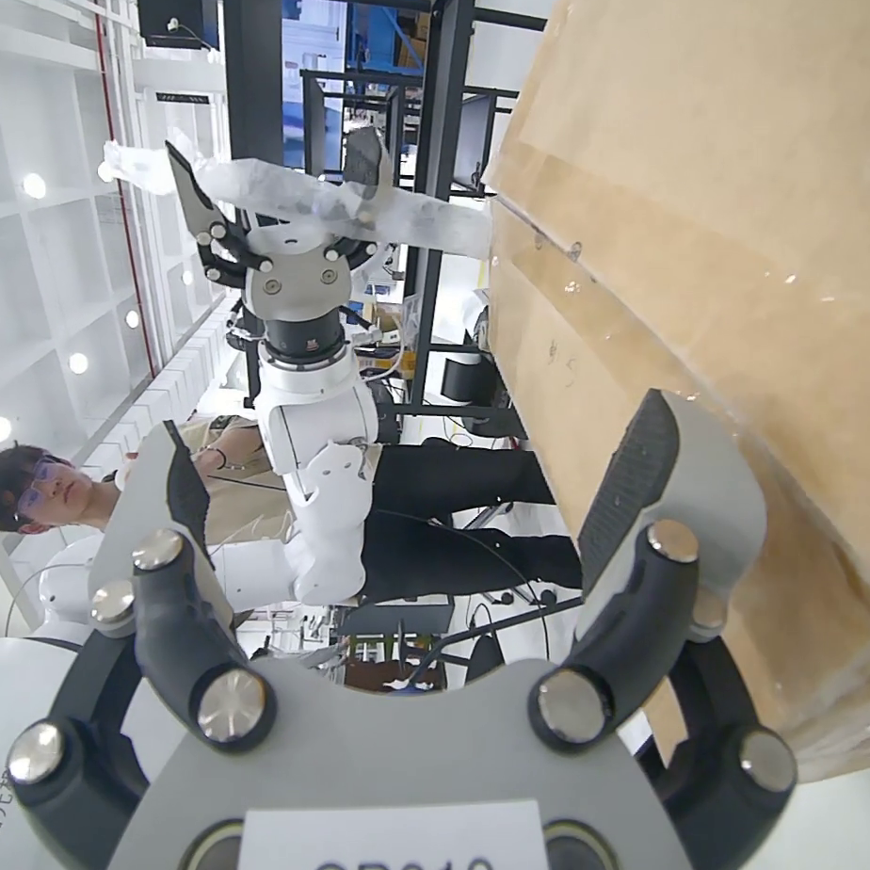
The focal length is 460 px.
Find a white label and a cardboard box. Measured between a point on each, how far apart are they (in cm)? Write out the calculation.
White label: at (463, 836), depth ≈ 4.6 cm
Cardboard box: at (786, 221), depth ≈ 10.1 cm
Gap across the image ≈ 11.8 cm
Depth gap = 10.1 - 4.6 = 5.5 cm
Distance = sqrt(gap across the image^2 + depth gap^2) = sqrt(11.8^2 + 5.5^2) = 13.0 cm
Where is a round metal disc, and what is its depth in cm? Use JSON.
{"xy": [37, 749], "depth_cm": 5.8}
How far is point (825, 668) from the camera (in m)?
0.080
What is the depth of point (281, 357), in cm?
34.9
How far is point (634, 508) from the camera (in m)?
0.079
